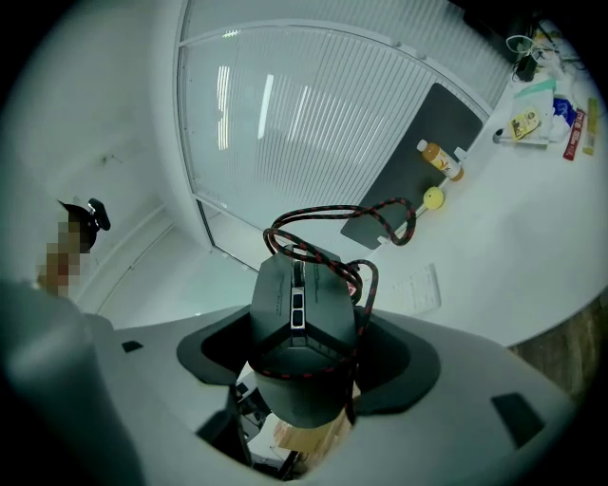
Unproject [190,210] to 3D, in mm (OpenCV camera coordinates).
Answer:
(-1275, -326, 1345)

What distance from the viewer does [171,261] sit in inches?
69.29

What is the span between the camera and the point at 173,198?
1375mm

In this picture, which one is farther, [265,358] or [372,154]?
[372,154]

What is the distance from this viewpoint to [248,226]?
1.143 m

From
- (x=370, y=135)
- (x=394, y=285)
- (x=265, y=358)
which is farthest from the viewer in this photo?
(x=394, y=285)

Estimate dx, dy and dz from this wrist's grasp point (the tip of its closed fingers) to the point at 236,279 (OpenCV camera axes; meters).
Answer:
(-0.906, 0.487, 1.669)

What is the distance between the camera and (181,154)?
802 millimetres

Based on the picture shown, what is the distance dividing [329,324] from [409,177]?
598 mm

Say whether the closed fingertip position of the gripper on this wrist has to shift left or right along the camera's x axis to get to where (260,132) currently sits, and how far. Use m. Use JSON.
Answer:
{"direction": "left", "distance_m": 0.197}

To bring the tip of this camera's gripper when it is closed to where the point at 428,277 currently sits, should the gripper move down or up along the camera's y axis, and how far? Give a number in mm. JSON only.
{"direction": "down", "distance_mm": 62}

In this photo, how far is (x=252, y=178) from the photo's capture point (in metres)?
0.789

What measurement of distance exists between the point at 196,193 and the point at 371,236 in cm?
150.2

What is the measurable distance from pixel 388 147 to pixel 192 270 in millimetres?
2469

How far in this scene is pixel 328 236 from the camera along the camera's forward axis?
87.6cm

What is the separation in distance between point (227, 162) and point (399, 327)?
102.6cm

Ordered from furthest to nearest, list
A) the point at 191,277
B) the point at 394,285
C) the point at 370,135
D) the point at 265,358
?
the point at 191,277, the point at 394,285, the point at 370,135, the point at 265,358

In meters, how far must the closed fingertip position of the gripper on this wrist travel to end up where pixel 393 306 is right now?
0.499

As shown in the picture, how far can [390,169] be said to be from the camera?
458 mm

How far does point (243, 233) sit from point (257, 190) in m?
0.985

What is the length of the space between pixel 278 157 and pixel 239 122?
27.6 cm

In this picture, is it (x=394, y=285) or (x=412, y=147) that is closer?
(x=412, y=147)

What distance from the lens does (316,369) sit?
7.4 centimetres

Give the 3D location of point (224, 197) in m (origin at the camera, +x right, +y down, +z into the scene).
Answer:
(-0.633, -0.330, 1.033)

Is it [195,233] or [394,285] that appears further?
[195,233]

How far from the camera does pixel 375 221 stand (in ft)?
2.123

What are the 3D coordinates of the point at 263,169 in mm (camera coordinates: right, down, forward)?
(-219, -377, 712)
